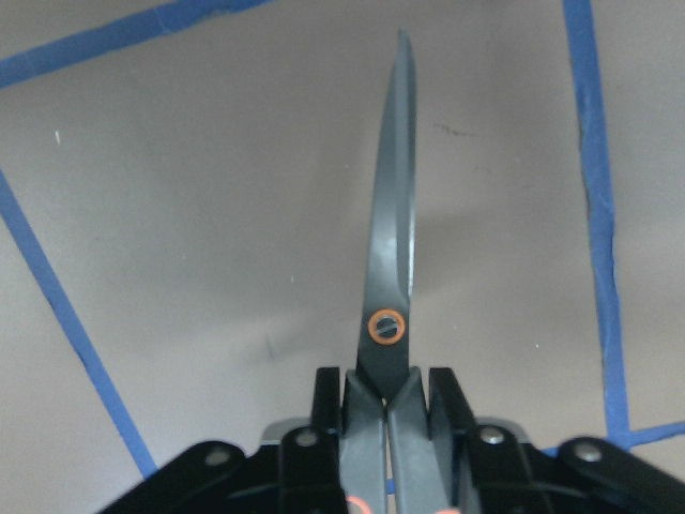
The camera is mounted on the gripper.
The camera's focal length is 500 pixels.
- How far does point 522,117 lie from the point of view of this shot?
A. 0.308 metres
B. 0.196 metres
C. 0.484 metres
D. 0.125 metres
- B
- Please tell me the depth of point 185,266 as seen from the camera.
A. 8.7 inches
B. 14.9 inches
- A
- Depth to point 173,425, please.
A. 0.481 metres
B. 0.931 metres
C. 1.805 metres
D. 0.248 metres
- D
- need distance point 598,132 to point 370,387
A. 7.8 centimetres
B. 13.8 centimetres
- B
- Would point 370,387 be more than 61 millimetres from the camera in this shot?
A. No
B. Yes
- B
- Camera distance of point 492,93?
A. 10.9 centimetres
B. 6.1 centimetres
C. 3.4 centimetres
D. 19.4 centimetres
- D
